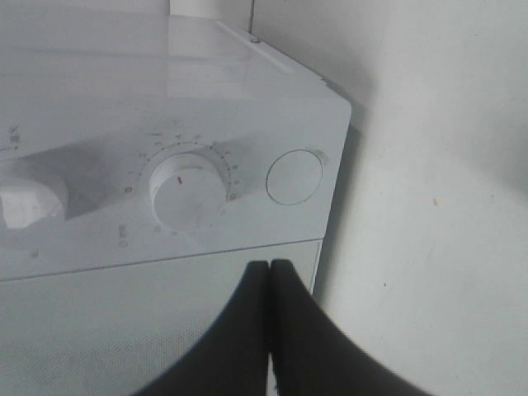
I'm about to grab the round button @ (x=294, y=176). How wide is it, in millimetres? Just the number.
35
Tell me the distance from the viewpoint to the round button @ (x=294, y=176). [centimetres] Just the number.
23
